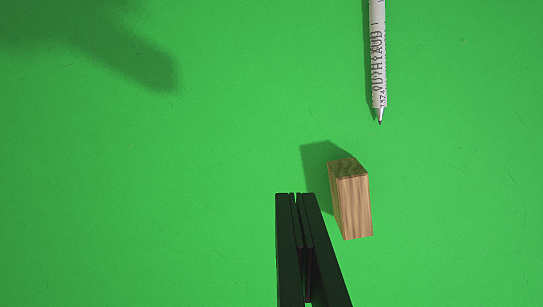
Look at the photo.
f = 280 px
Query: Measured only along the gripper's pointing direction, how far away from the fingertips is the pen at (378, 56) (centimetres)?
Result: 9.9 cm
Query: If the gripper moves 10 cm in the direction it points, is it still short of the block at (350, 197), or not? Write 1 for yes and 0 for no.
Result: 0
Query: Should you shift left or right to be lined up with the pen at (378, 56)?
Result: right
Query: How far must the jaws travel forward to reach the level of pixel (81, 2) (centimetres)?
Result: 10.8 cm
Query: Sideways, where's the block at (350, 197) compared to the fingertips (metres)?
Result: right by 0.047 m
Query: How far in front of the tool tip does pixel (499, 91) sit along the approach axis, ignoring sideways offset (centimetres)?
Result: 10.9 cm
